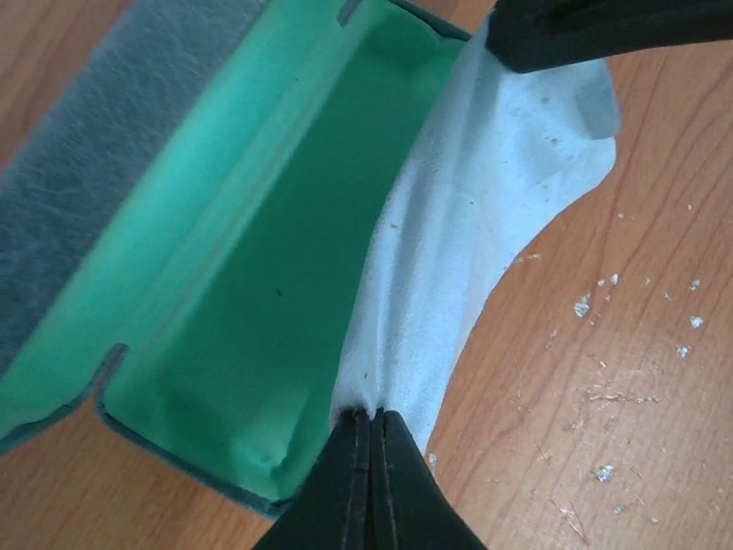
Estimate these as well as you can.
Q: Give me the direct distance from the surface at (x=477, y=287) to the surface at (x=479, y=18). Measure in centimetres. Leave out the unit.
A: 11.2
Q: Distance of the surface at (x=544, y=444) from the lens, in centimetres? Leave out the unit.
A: 14.8
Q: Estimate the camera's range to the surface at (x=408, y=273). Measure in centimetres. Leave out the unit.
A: 10.5
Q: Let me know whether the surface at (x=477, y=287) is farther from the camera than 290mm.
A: No
